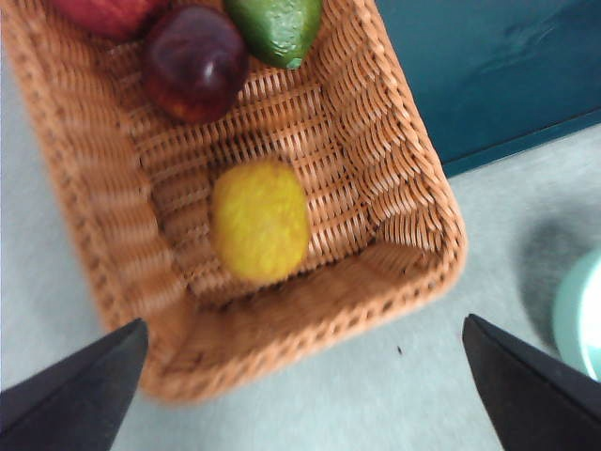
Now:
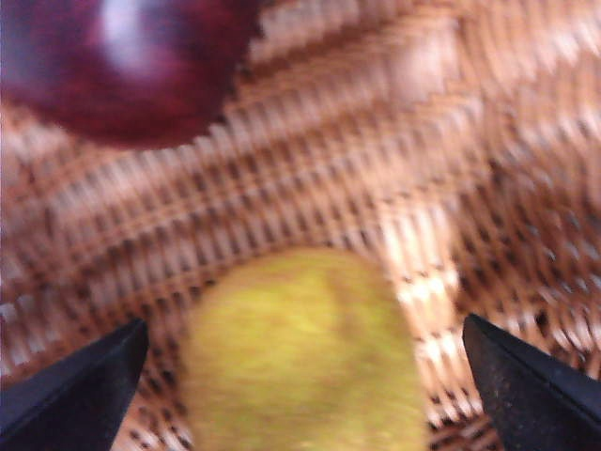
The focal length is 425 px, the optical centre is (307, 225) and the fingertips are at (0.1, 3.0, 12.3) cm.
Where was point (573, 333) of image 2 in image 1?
[378, 216]
